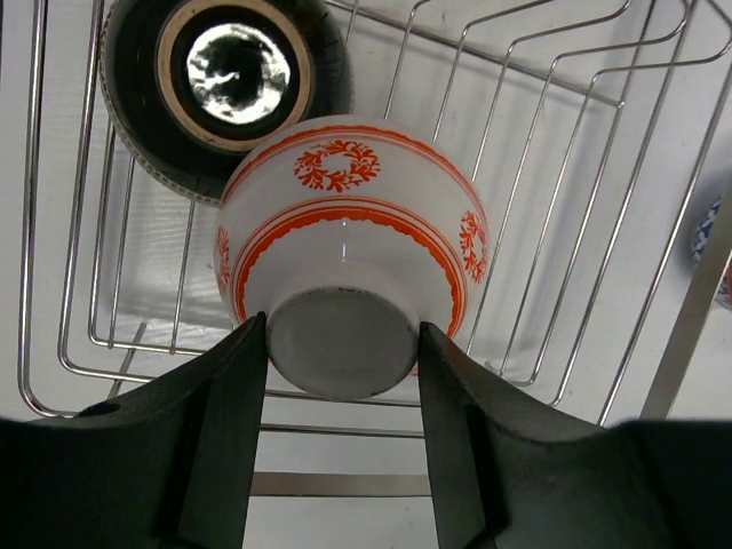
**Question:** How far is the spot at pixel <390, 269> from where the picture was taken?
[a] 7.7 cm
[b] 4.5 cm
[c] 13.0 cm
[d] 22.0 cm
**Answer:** c

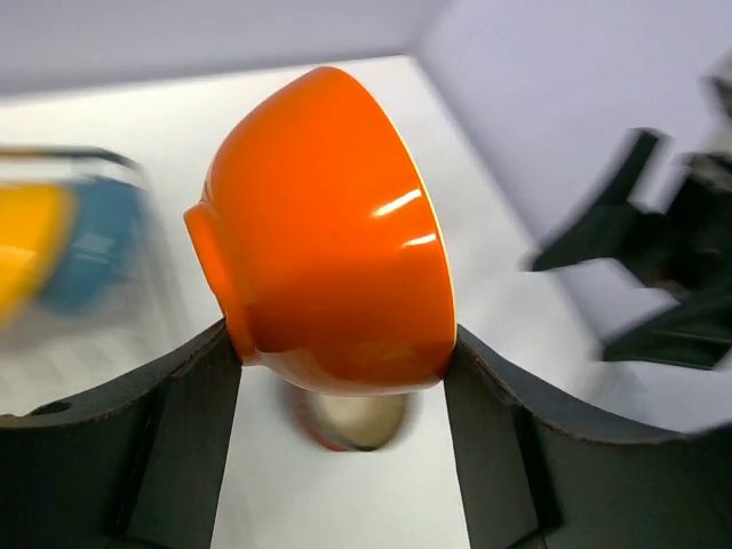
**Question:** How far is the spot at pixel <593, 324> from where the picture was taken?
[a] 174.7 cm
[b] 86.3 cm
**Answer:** b

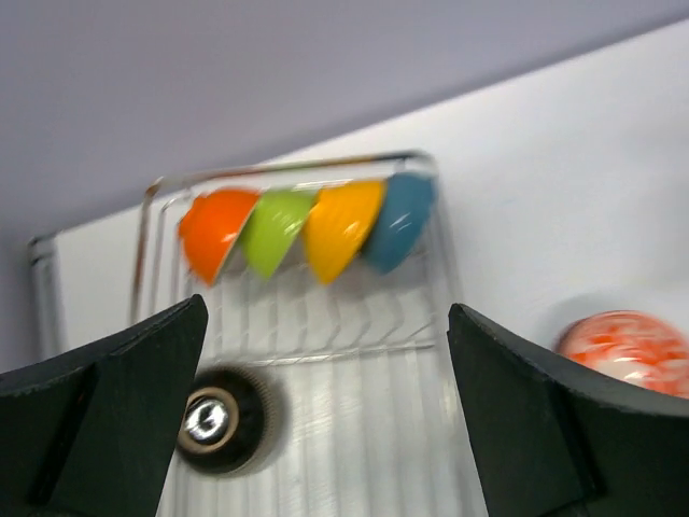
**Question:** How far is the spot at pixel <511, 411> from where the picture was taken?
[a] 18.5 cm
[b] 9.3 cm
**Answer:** b

